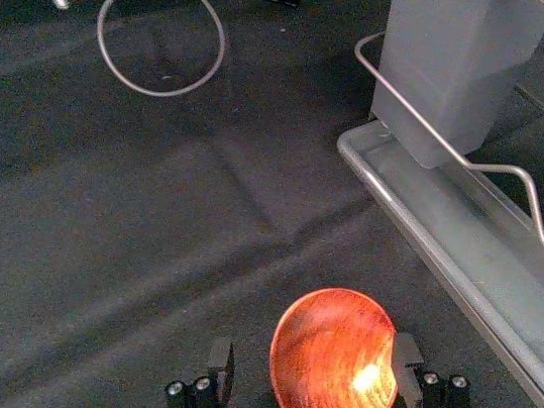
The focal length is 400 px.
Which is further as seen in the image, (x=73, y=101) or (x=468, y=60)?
(x=73, y=101)

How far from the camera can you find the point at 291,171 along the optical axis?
279 millimetres

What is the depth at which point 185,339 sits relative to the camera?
21.4 cm

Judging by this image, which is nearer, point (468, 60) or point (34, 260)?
point (468, 60)

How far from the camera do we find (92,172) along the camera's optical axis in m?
0.278

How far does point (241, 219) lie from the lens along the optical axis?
0.839ft

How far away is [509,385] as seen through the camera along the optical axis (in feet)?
0.658

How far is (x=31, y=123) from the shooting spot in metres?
0.305

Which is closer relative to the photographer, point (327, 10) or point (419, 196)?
point (419, 196)

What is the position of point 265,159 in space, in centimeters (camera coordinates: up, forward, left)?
(3.2, 28.5, 0.4)

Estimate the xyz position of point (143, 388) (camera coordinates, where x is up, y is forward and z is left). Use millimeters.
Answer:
(-93, 202, 64)

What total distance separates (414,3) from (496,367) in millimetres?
188

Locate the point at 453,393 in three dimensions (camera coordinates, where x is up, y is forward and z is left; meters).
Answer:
(-0.058, 0.120, -0.056)

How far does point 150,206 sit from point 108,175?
0.139ft

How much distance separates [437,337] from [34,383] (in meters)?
0.212

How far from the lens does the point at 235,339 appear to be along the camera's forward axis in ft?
0.699

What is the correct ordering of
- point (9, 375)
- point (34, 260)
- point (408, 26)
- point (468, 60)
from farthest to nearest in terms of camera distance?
point (34, 260)
point (9, 375)
point (408, 26)
point (468, 60)

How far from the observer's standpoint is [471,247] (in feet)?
0.763

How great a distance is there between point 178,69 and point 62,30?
12.7cm

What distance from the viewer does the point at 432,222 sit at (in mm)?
243

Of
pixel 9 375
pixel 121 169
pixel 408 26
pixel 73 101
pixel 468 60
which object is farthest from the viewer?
pixel 73 101

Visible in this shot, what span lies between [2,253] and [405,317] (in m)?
0.242

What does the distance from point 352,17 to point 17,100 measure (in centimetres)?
30.2
